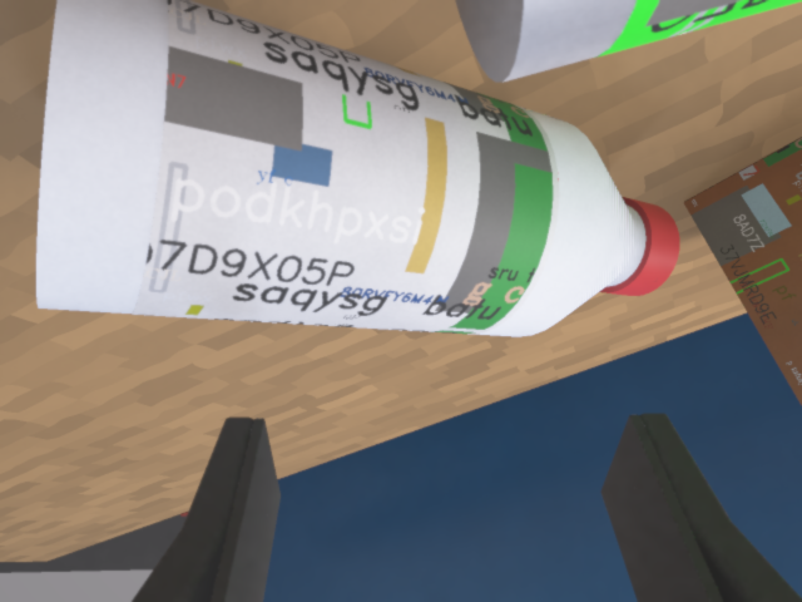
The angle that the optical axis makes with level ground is 29°.
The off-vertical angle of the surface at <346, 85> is 4°.
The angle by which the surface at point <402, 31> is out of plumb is 90°.
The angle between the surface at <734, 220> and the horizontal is 90°.
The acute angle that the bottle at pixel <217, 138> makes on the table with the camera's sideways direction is 28°.
